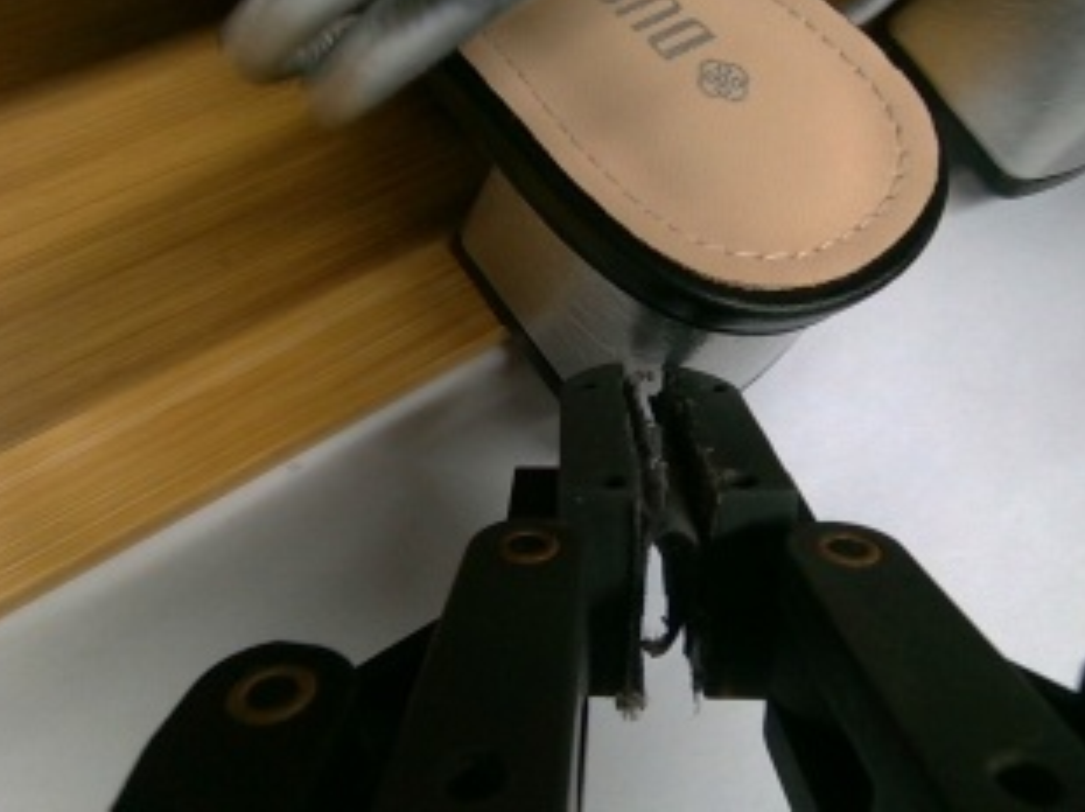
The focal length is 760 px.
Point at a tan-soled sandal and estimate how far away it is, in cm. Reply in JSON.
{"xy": [712, 197], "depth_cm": 9.3}
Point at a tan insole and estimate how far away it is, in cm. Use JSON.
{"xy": [701, 92], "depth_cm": 9.9}
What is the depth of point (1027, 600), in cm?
15.1
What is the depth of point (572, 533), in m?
0.072
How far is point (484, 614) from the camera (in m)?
0.062
